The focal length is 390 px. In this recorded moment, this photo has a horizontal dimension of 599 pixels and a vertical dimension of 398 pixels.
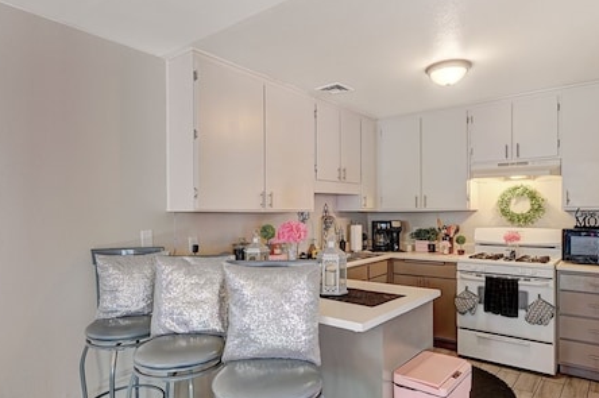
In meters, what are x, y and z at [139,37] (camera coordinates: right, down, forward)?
(-1.01, -1.02, 2.51)

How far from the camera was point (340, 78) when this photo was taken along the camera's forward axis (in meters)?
3.20

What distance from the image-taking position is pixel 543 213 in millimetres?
3770

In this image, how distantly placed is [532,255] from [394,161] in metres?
1.68

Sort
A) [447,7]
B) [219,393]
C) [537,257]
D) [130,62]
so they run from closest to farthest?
1. [219,393]
2. [447,7]
3. [130,62]
4. [537,257]

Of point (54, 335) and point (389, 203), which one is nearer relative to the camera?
point (54, 335)

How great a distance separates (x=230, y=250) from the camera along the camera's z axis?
324 cm

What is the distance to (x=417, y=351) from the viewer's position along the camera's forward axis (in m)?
1.97

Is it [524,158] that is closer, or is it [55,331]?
[55,331]

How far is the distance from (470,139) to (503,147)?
1.08 ft

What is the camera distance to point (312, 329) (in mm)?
1548

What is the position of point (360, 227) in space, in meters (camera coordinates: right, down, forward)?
(0.71, 0.33, 4.46)

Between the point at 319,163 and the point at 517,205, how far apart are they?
2046mm

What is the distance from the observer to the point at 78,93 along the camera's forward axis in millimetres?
2365

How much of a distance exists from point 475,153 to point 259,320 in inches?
124

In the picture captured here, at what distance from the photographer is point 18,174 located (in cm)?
210

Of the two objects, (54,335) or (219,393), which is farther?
(54,335)

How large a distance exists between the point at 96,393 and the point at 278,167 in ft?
6.64

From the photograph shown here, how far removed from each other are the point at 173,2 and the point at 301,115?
160cm

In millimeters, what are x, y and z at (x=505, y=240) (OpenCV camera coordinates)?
(1968, 404, 3687)

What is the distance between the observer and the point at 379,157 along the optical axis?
4552 mm

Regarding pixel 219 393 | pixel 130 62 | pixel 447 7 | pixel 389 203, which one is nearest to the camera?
pixel 219 393

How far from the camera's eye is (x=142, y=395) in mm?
2625
